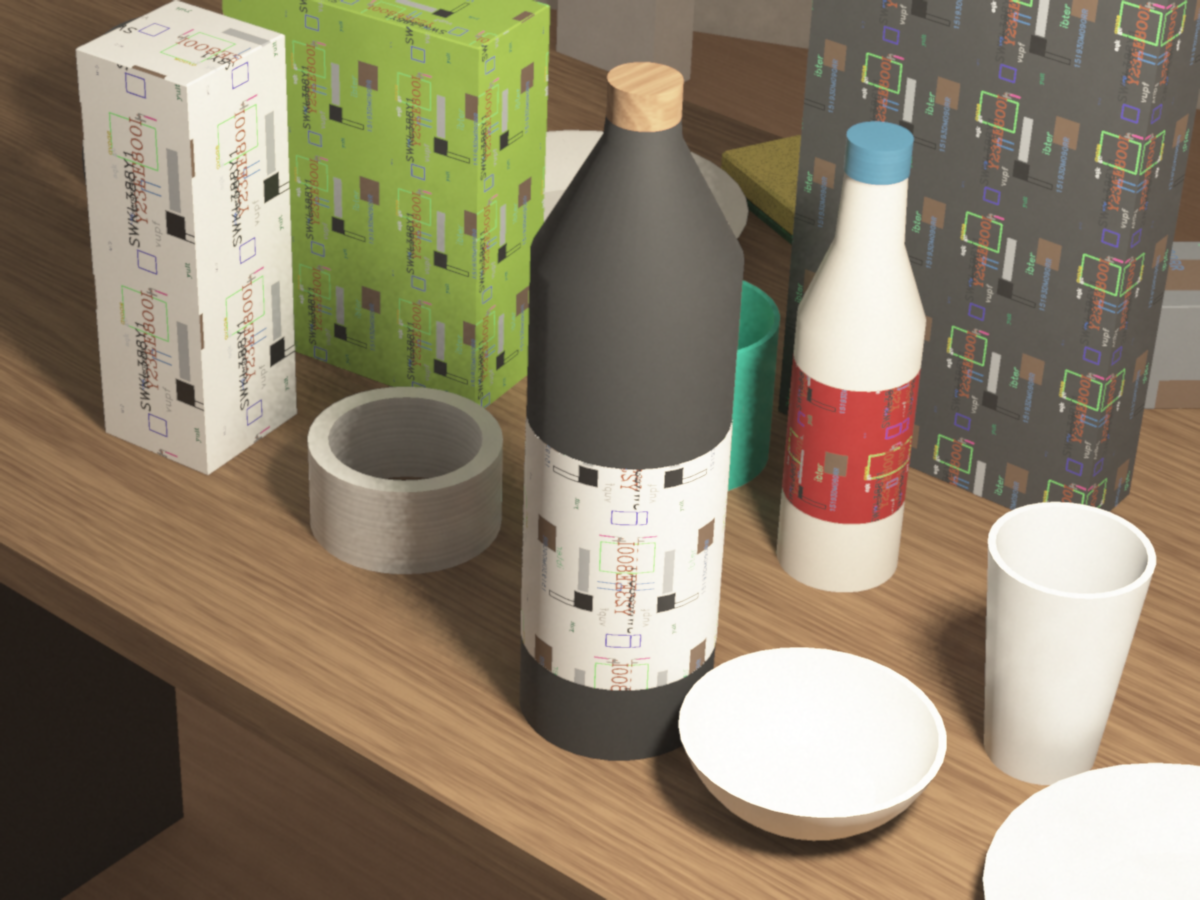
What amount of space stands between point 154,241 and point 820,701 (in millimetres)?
398

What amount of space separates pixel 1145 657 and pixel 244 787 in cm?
149.5

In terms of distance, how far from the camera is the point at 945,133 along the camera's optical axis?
4.212ft

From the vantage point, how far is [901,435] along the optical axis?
49.39 inches

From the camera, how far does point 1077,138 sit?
1.239 meters

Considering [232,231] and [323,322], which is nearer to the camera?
[232,231]

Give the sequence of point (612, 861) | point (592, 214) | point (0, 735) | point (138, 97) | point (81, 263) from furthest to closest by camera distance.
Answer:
point (0, 735) > point (81, 263) > point (138, 97) > point (612, 861) > point (592, 214)

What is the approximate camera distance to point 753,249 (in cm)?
158.2

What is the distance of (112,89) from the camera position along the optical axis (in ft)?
4.161

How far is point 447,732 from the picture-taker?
1192mm

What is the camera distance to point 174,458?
136.7 cm

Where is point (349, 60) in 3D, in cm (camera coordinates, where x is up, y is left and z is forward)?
(19.7, 12.7, 134.5)

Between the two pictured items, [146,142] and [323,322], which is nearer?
[146,142]

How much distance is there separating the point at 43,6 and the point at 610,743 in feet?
2.908

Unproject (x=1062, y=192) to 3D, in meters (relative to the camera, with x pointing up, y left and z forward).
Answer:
(0.122, -0.219, 1.256)

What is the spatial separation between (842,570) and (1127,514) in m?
0.171

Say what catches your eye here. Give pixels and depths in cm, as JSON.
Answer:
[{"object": "box", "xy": [414, 183], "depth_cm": 136.0}, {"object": "cup", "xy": [1058, 634], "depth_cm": 112.1}]

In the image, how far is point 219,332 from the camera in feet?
4.350
